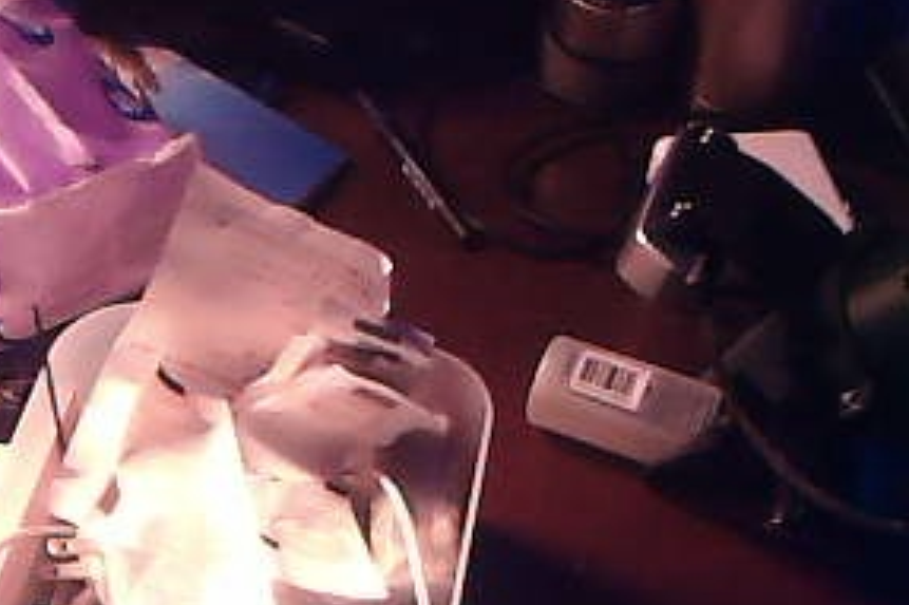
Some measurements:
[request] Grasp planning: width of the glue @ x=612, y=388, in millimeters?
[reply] 38 mm
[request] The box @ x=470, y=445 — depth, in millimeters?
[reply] 499 mm
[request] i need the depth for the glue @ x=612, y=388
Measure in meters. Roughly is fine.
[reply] 0.57 m
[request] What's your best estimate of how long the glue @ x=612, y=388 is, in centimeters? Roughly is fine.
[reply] 8 cm
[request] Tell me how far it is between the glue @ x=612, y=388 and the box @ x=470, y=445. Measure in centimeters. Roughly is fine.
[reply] 10 cm
